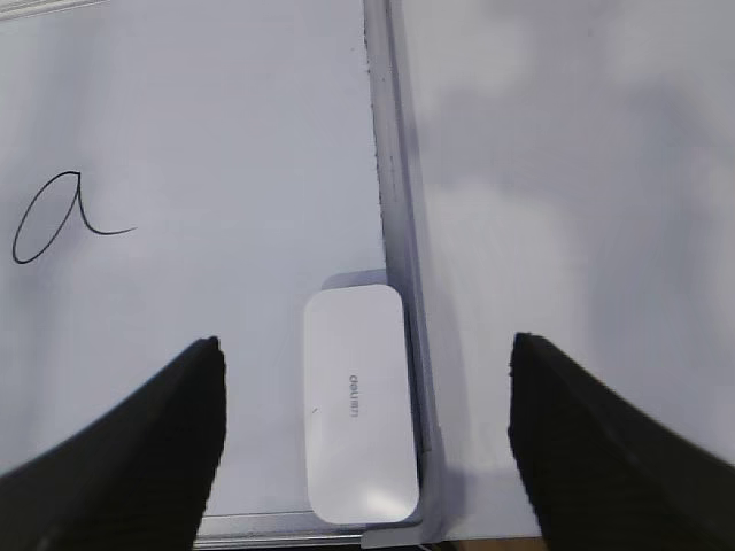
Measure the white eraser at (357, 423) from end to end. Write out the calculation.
Actual size ≈ 13.3 cm
Endpoints: (347, 288), (366, 522)
Size in the image = sqrt((366 - 347)^2 + (522 - 288)^2) = 235 px
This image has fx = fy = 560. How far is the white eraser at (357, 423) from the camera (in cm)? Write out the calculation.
Distance from the camera = focal length * actual size / size in the image = 560 * 13.3 / 235 = 31.7 cm
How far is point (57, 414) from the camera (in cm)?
38.3
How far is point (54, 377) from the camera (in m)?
0.392
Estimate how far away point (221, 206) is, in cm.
41.7
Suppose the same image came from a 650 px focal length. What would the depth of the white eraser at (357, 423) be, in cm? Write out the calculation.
Distance from the camera = focal length * actual size / size in the image = 650 * 13.3 / 235 = 36.8 cm
